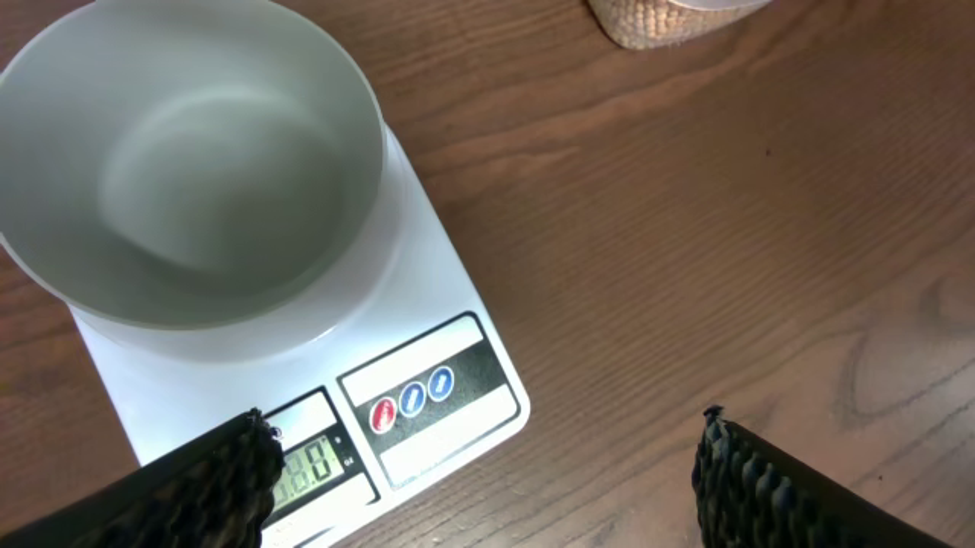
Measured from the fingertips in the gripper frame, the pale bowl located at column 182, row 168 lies 4.9 inches to the left, 0.9 inches up and 4.9 inches forward.
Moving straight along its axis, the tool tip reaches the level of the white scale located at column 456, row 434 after 3.9 inches.
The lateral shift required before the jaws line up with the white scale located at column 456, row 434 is 0.6 inches to the left.
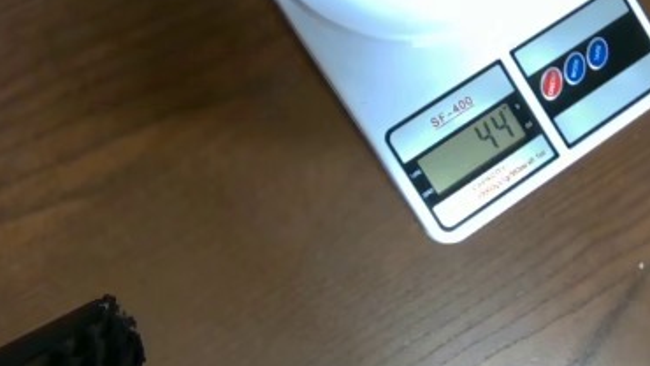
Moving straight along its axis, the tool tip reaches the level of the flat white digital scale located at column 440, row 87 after 7.1 inches.
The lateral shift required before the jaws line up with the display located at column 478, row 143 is 1.3 inches to the right.
